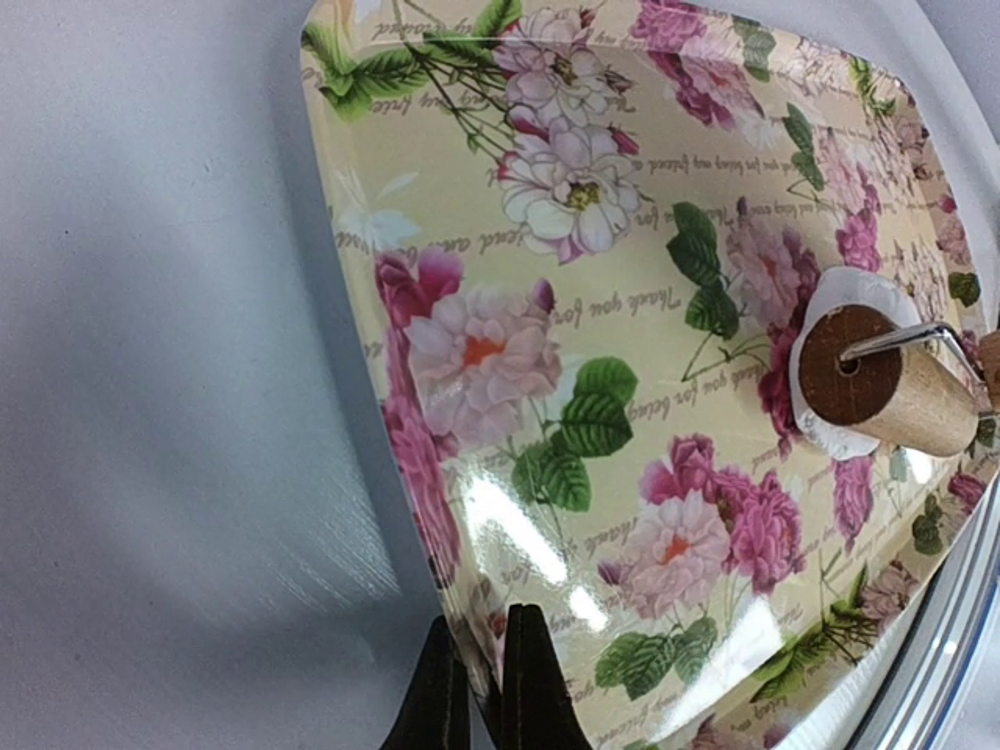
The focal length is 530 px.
Q: Estimate how much forward motion is left before the fingertips draw even with the wooden two-headed roller at (897, 397).
A: 2.5 cm.
Q: what correction lines the end effector up with the floral tray at (596, 203)? horizontal and vertical
A: 2.5 cm right, 7.0 cm up.
Q: How far must I push the gripper forward so the fingertips line up with the floral tray at (596, 203)?
A: 6.2 cm.
